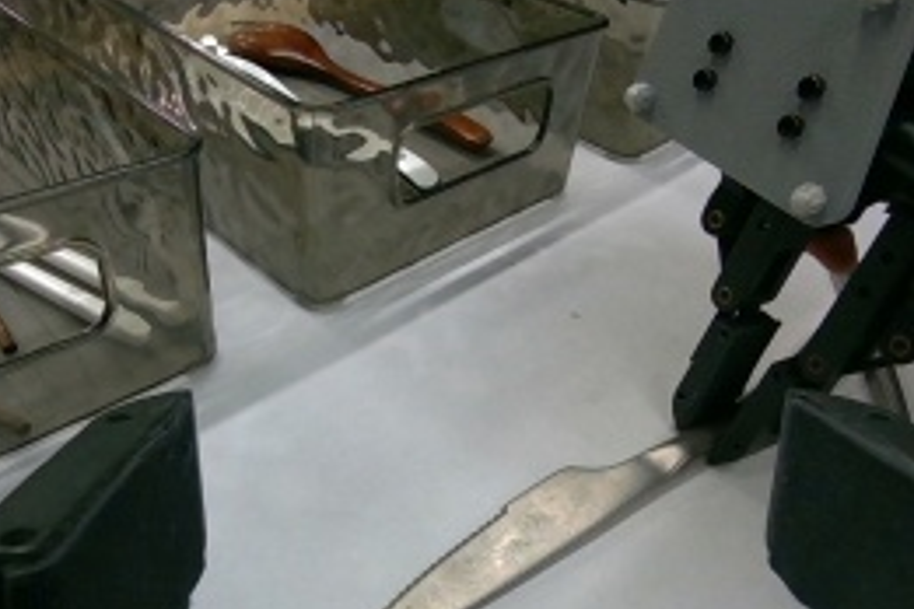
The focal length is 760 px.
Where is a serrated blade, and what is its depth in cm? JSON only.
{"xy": [579, 502], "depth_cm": 22.2}
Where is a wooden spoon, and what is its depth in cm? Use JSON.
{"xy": [281, 47], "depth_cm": 41.5}
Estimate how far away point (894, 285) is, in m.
0.18
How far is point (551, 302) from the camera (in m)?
0.29
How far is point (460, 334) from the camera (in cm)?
27.2
